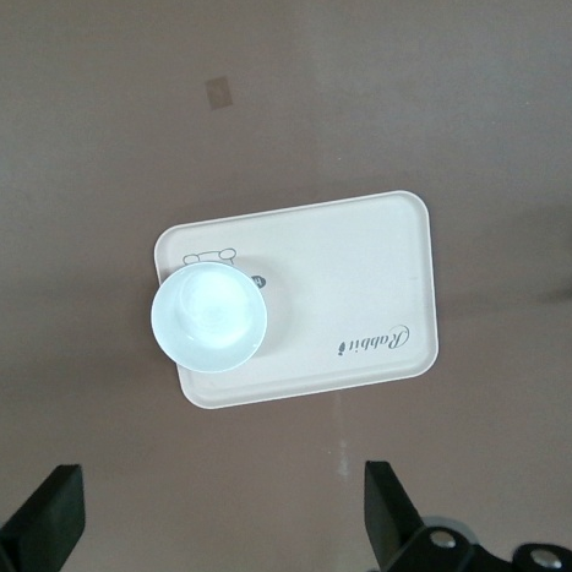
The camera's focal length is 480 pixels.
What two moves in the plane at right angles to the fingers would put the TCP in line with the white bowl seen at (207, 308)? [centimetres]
left: 4.4 cm, up: 1.2 cm

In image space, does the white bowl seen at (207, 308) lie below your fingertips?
no

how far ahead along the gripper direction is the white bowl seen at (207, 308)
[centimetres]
36.8 cm

